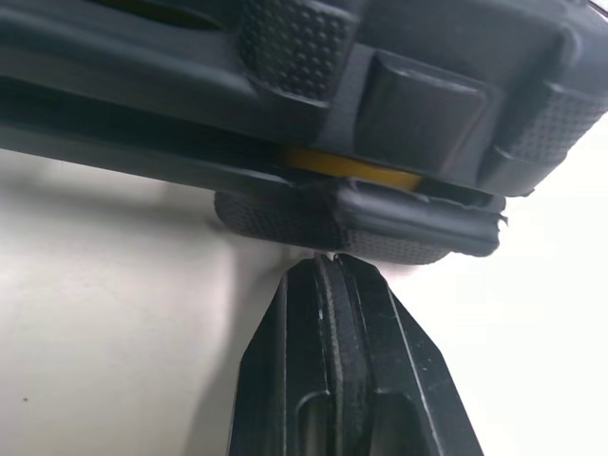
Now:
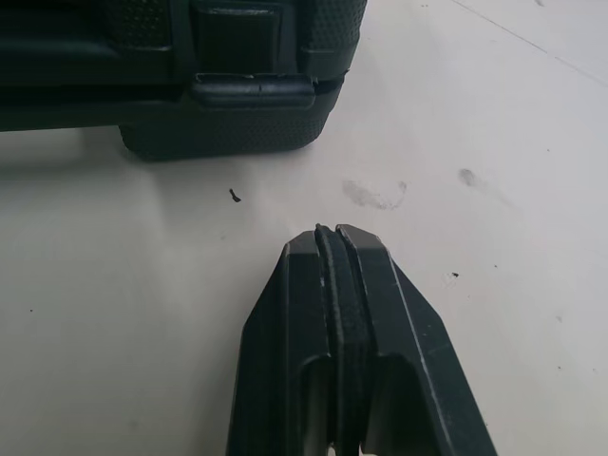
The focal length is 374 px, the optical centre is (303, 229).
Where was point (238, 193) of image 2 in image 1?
hidden
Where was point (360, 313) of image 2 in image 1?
on the gripper
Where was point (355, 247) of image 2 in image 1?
on the gripper
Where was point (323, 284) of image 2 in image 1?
on the gripper
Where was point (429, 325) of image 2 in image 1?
on the gripper
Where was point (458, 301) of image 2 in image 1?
out of view
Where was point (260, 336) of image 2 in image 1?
on the gripper
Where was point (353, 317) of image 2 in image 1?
on the gripper
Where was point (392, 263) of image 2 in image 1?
on the gripper
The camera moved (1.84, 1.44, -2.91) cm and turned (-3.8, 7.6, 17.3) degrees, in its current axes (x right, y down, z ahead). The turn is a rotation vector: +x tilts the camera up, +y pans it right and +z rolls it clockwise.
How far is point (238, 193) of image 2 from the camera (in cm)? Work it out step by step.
Same point in image 1: hidden, so can't triangulate
Estimated depth ≈ 12.7 cm
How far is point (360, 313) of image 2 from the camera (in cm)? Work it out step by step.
Same point in image 1: it moves with the camera, so can't triangulate
Estimated depth ≈ 6.2 cm
